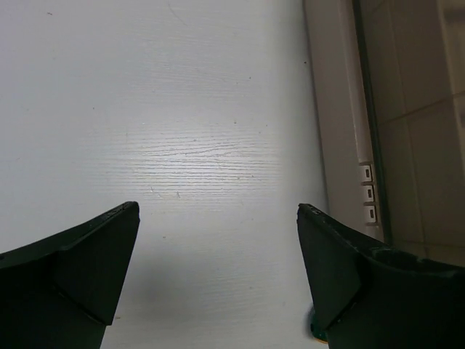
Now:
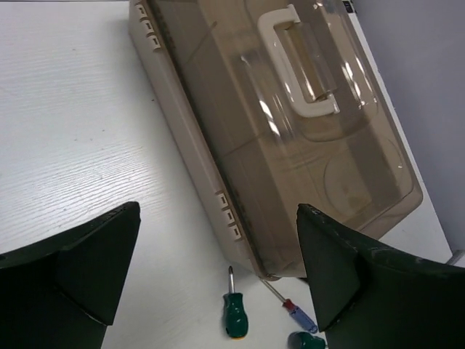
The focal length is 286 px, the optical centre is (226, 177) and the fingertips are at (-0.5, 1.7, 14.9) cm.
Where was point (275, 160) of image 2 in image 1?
out of view
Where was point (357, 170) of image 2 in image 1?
out of view
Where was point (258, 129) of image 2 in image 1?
[456, 87]
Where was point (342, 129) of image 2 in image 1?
out of view
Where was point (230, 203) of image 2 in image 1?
[374, 179]
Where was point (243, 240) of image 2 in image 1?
[377, 227]
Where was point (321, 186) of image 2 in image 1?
out of view
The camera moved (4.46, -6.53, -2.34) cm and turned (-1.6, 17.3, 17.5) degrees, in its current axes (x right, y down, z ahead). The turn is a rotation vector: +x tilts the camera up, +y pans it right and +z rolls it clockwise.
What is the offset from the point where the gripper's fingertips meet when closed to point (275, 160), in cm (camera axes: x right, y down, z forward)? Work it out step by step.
In image 1: out of view, so can't triangulate
Estimated depth ≈ 26.7 cm
Right of the camera = (x - centre x) × depth / focal length = (275 - 226) × 26.7 / 286 = 4.6 cm
Down from the camera = (y - centre y) × depth / focal length = (160 - 177) × 26.7 / 286 = -1.6 cm
Offset = (right, down, depth) - fingertips = (4.6, -1.6, 26.7) - (-0.5, 1.7, 14.9) = (5.1, -3.3, 11.8) cm
Is that point where the fingertips would close? no
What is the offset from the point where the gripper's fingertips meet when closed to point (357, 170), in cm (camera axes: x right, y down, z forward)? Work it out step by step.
In image 1: out of view, so can't triangulate
Estimated depth ≈ 30.4 cm
Right of the camera = (x - centre x) × depth / focal length = (357 - 226) × 30.4 / 286 = 13.9 cm
Down from the camera = (y - centre y) × depth / focal length = (170 - 177) × 30.4 / 286 = -0.7 cm
Offset = (right, down, depth) - fingertips = (13.9, -0.7, 30.4) - (-0.5, 1.7, 14.9) = (14.4, -2.4, 15.5) cm
Is that point where the fingertips would close? no
